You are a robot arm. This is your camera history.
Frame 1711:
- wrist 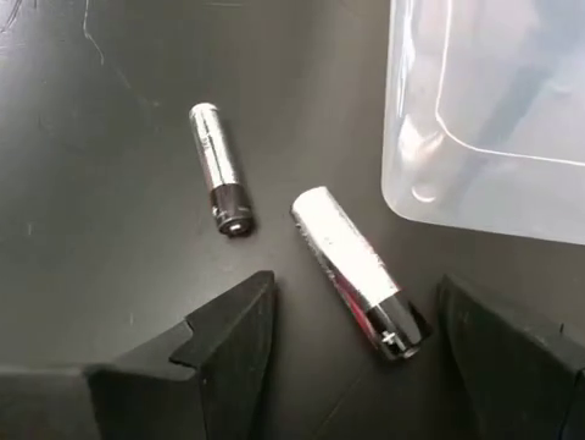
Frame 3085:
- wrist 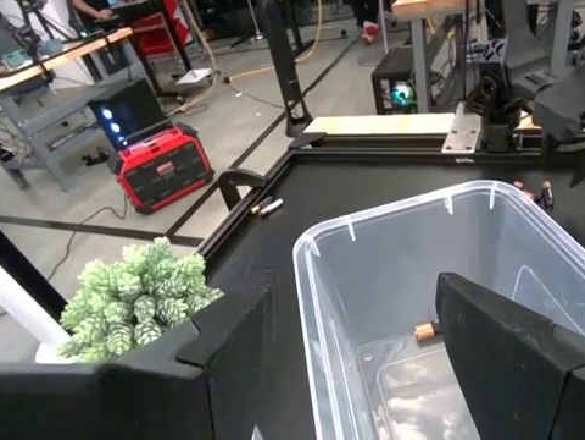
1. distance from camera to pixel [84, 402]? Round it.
Close to 4 centimetres.
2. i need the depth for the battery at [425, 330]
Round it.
Around 39 centimetres.
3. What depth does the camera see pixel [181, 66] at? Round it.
That's 465 centimetres.
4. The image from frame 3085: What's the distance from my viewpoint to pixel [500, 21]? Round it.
Pixel [500, 21] sits about 49 centimetres away.
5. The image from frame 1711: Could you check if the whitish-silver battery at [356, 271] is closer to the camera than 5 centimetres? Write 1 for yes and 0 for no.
0
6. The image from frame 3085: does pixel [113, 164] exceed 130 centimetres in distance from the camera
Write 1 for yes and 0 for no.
1
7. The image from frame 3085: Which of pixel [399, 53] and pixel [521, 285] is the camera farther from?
Pixel [399, 53] is further away.
